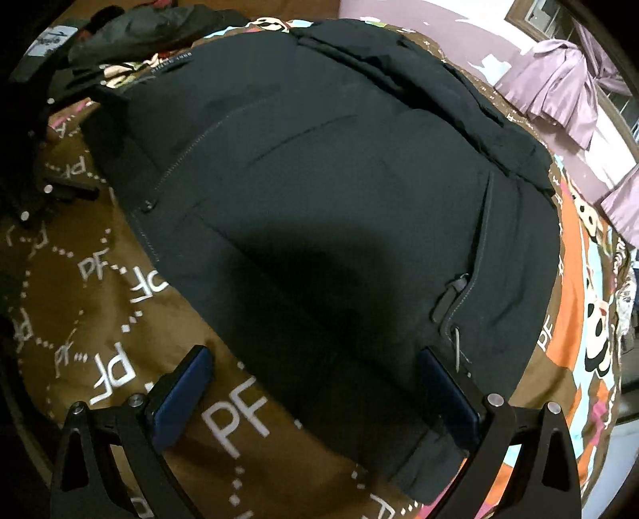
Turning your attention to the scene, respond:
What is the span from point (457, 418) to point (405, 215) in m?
0.123

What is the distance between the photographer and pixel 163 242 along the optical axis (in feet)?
0.431

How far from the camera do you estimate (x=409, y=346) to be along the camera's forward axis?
0.122 m

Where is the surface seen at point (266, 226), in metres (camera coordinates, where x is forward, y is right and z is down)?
(0.136, -0.028, -0.029)

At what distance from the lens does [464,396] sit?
0.070 m

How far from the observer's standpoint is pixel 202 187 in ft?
0.472

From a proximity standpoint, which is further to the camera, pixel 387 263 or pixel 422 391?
pixel 387 263

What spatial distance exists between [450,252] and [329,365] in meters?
0.108

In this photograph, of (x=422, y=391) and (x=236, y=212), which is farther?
(x=236, y=212)

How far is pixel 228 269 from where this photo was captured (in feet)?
0.422

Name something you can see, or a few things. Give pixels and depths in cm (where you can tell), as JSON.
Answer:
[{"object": "jacket", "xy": [340, 191], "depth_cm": 14.8}, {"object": "colourful cartoon blanket", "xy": [590, 303]}]

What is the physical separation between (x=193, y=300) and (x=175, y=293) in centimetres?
1.5

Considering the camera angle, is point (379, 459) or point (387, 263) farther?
point (387, 263)

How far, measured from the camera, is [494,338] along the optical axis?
12.9 centimetres

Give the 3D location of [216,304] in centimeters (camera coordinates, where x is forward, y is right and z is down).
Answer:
(12.2, -5.2, 1.4)

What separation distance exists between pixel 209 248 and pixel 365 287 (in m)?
0.090

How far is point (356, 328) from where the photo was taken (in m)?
0.123

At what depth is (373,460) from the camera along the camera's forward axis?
0.327 feet
